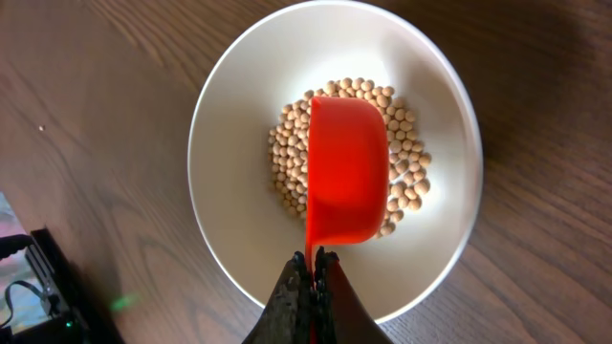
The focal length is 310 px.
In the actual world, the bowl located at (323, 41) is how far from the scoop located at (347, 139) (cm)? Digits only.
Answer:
10.5
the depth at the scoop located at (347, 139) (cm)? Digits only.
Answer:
9.8
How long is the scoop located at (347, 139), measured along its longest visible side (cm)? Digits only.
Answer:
5.0
